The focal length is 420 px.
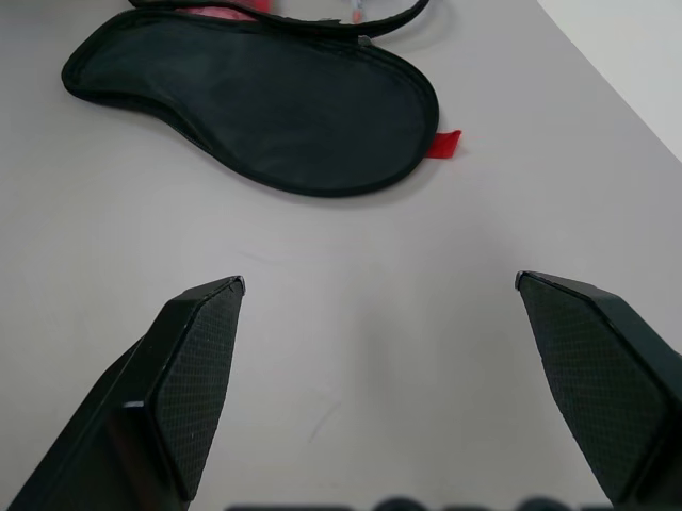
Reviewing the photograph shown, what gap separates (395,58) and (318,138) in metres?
0.109

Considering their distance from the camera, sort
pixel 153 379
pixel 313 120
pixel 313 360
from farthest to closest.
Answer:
pixel 313 120
pixel 313 360
pixel 153 379

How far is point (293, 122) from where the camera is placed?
0.908ft

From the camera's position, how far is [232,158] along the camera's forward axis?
0.258 meters

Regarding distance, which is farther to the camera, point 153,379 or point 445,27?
point 445,27

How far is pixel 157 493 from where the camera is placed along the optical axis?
0.210 ft

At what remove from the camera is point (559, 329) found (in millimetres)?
85

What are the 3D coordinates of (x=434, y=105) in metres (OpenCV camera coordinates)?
(0.070, -0.106, 0.297)

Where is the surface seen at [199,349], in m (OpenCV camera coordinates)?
(-0.024, 0.017, 0.074)

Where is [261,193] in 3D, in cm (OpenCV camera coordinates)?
(-4.5, -3.8, 25.5)

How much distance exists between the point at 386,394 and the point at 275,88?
0.216 meters

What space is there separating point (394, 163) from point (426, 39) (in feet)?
0.468

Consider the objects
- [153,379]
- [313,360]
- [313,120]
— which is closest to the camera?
[153,379]

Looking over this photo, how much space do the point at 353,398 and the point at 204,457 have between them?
0.126m

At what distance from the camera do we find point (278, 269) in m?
0.229

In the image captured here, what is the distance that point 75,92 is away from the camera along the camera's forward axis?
10.89 inches

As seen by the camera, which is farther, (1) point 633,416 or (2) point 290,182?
(2) point 290,182

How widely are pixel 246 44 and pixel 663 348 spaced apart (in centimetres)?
32.6

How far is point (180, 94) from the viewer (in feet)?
0.914

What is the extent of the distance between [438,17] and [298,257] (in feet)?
0.868

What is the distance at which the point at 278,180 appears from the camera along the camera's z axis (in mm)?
256

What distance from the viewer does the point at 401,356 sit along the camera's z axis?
0.675ft

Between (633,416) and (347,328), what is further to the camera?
(347,328)
